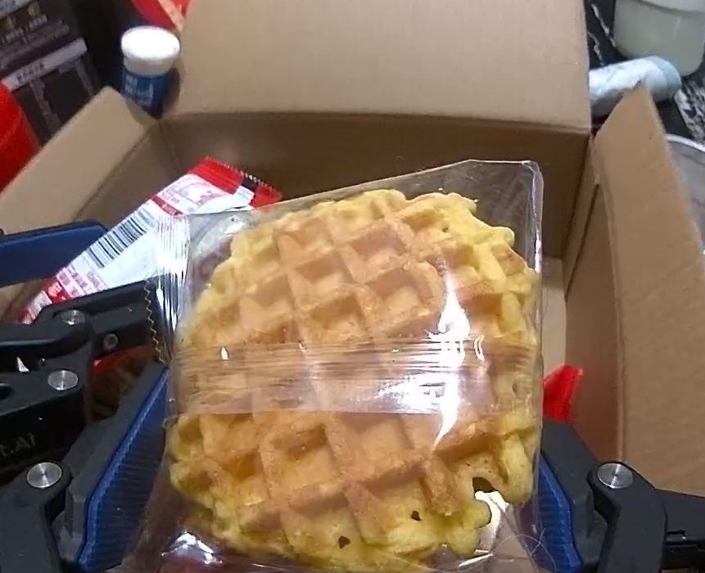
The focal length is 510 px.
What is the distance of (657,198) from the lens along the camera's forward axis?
0.138 metres

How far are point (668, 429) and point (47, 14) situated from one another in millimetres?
357

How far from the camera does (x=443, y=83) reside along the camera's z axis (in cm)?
22.1

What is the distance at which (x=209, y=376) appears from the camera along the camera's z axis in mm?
98

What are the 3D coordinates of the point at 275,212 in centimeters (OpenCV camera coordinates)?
(-1.8, -1.8, 11.9)

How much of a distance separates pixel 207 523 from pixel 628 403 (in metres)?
0.112

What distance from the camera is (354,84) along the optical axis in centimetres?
23.3

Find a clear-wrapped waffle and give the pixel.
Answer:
(364, 347)

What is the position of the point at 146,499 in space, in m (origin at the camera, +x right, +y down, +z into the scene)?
(-0.039, 0.042, 0.085)

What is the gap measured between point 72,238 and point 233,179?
0.066 m

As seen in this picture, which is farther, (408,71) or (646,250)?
(408,71)

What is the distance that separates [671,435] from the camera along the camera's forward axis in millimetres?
100

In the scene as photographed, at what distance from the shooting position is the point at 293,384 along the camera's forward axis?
90mm

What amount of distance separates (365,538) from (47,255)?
0.150 meters

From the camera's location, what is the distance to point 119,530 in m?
0.074

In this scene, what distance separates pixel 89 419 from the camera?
0.314 feet

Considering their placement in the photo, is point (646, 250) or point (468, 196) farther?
point (646, 250)

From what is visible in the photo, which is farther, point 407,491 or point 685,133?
point 685,133
